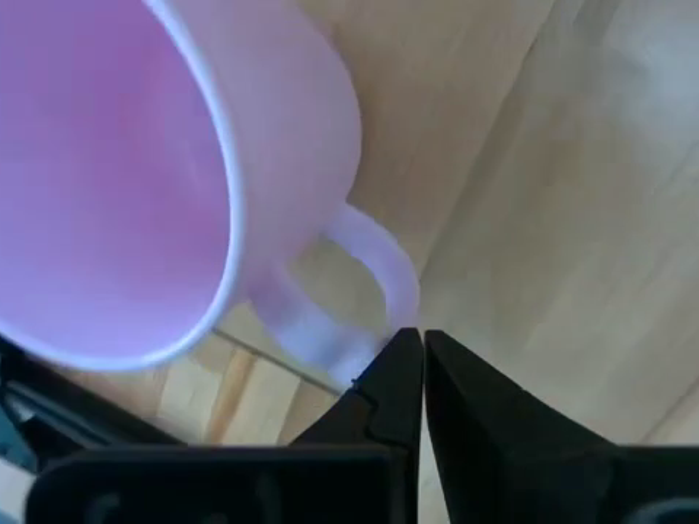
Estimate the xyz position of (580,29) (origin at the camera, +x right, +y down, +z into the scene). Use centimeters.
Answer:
(9.2, -9.3, 18.3)

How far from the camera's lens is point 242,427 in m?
0.312

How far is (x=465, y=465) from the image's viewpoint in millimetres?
70

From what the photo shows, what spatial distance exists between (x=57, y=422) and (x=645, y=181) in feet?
1.290

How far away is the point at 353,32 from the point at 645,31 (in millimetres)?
120

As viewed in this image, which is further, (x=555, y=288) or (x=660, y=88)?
(x=555, y=288)

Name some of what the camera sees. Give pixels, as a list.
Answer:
- lilac mug (85,175)

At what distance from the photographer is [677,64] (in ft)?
0.576

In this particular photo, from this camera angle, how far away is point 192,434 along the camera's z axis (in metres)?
0.328

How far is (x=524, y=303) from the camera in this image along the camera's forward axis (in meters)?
0.226

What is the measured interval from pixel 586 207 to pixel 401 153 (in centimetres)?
8.7

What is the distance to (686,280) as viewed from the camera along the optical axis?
198 millimetres

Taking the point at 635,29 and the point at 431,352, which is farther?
the point at 635,29

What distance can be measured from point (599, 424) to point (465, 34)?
0.200 metres

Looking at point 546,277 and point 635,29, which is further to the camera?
point 546,277

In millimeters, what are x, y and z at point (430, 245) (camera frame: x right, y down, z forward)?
(40, -8, 232)

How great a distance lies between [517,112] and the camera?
200 mm

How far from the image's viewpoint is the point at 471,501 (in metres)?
0.068
